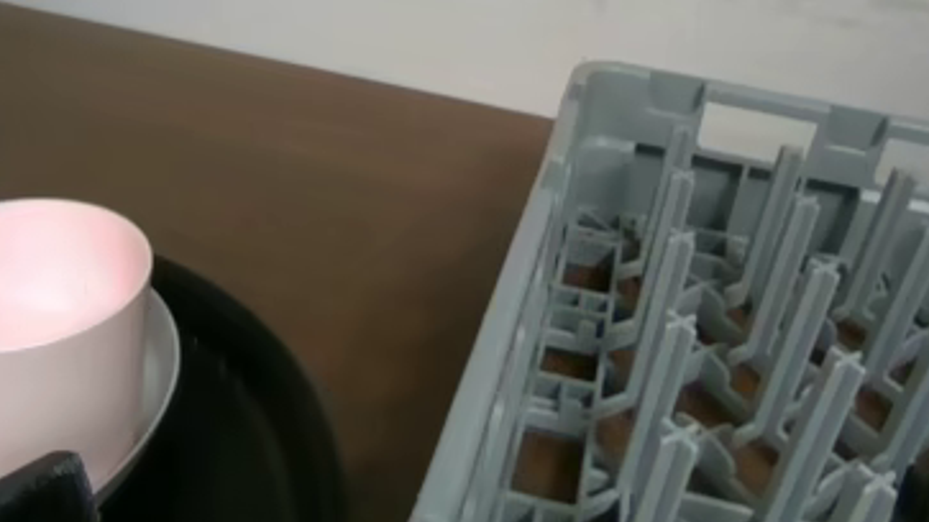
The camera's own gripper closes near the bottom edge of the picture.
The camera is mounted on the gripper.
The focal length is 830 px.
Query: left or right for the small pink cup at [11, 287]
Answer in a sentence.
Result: Aligning the TCP with the small pink cup at [11, 287] requires a shift to the left.
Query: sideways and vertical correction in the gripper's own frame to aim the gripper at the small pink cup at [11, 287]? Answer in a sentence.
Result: In the gripper's own frame, pointing the fingers straight at the small pink cup at [11, 287] calls for a shift of 6.4 in left and 2.9 in down.
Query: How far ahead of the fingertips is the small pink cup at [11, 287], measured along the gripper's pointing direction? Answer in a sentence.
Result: Moving straight along its axis, the tool tip reaches the level of the small pink cup at [11, 287] after 6.6 in.
